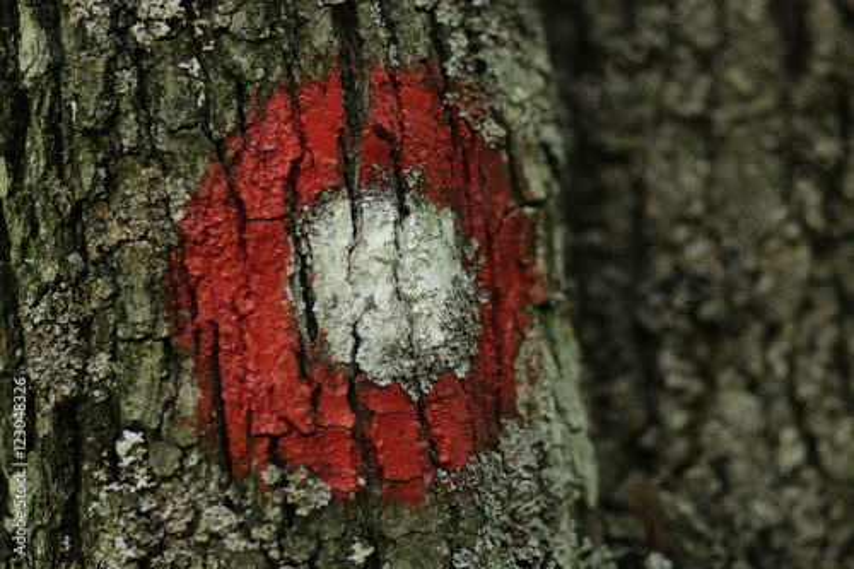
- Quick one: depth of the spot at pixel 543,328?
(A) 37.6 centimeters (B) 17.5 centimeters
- (A)
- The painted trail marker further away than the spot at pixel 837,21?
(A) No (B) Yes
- (A)
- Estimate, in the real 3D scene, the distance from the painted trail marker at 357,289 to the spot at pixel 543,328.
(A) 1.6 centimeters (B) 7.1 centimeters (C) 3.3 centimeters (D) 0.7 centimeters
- (B)
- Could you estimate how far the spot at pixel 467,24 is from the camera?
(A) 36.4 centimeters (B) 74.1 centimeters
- (A)
